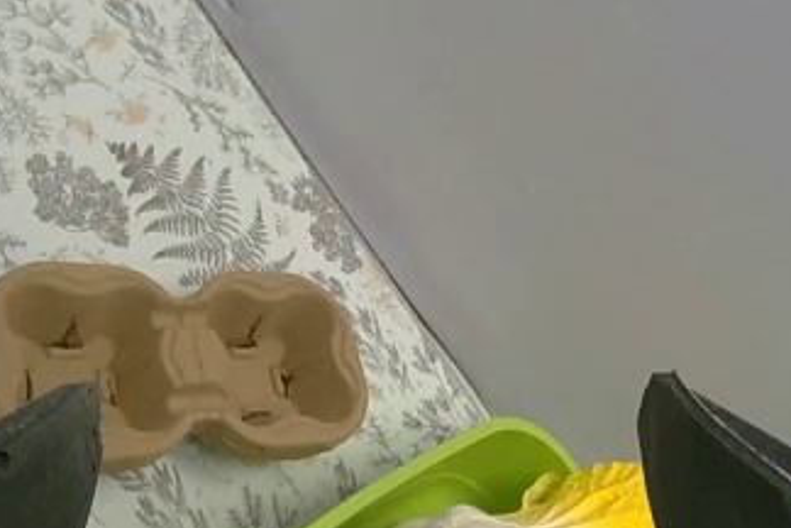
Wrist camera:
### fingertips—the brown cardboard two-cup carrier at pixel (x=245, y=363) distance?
428 millimeters.

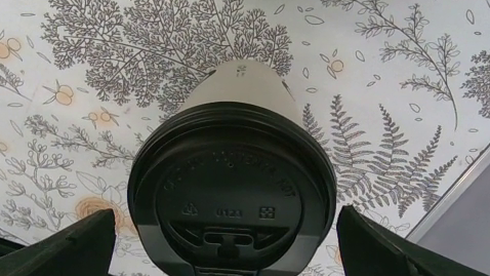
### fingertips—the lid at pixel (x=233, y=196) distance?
12 millimeters.

